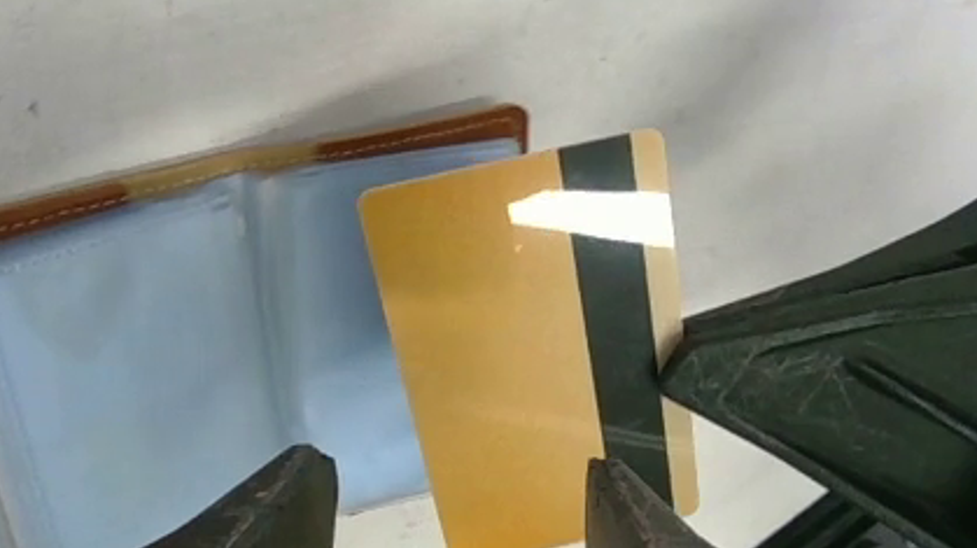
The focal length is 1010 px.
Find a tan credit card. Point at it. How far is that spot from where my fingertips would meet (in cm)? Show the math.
Where the fingertips would meet: at (454, 475), depth ≈ 14.9 cm
Tan credit card: at (525, 267), depth ≈ 18.3 cm
Forward = object depth - fingertip depth = 18.3 - 14.9 = 3.4 cm
Right of the fingertips ≈ 1.2 cm
Down from the fingertips ≈ -3.4 cm
Total distance = √(forward² + right² + down²) = √(3.4² + 1.2² + (-3.4)²) = 5.0 cm
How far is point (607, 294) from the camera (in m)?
0.187
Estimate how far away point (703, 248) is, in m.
0.350
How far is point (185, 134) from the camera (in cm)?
20.9
